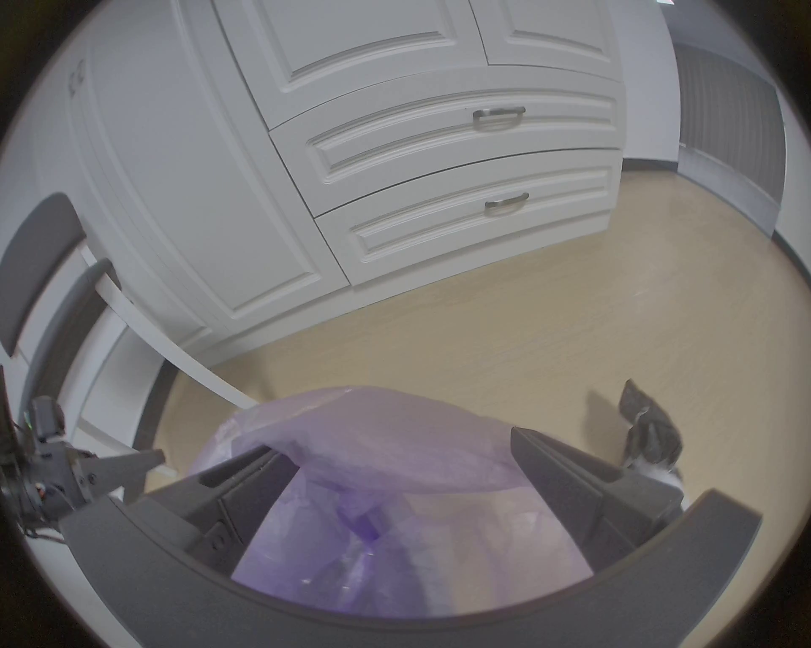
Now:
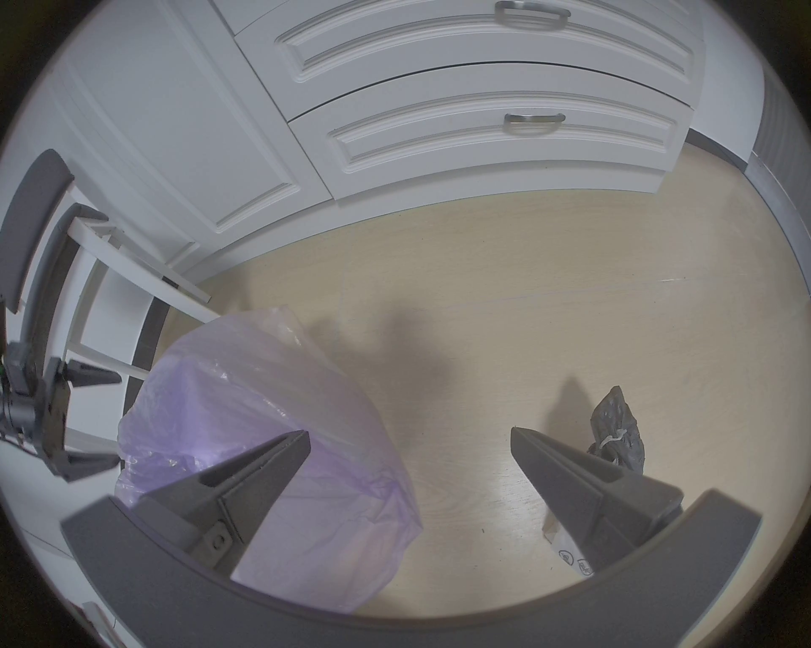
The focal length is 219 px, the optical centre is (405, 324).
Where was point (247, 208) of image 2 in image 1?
[268, 295]
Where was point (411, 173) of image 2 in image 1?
[417, 258]
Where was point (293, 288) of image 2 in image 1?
[319, 369]
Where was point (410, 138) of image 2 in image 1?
[416, 229]
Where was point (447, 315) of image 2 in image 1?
[474, 369]
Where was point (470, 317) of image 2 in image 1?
[494, 366]
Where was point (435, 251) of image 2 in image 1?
[448, 320]
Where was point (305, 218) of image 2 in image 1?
[323, 304]
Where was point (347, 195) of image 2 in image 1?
[364, 281]
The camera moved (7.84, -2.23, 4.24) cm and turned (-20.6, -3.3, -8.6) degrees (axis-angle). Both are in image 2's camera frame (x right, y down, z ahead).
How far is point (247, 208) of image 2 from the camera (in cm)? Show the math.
Match in image 1: (268, 295)
Lens distortion: too large to triangulate
Depth by eye ≈ 40.2 cm
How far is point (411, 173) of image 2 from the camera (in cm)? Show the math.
Match in image 1: (417, 258)
Lens distortion: too large to triangulate
Depth by eye ≈ 36.2 cm
